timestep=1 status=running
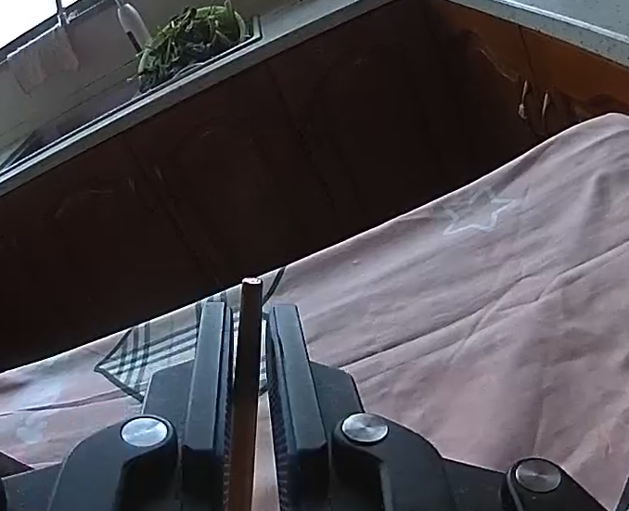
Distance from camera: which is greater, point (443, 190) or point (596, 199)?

Point (443, 190)

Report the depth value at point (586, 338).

298 millimeters

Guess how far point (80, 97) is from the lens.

1614 millimeters

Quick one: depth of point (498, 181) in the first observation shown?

457 millimeters

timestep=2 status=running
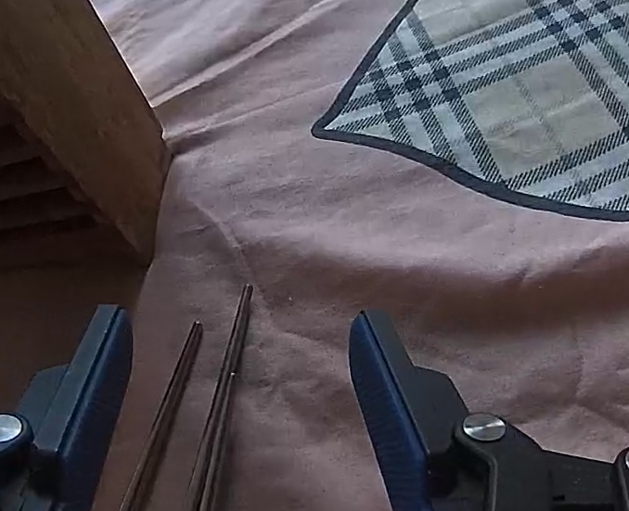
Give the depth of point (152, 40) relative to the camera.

289 millimeters

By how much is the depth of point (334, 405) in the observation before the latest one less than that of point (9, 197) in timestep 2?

81 millimeters

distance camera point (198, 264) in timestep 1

1365 millimeters

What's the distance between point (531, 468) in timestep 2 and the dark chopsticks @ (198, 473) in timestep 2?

111 millimeters

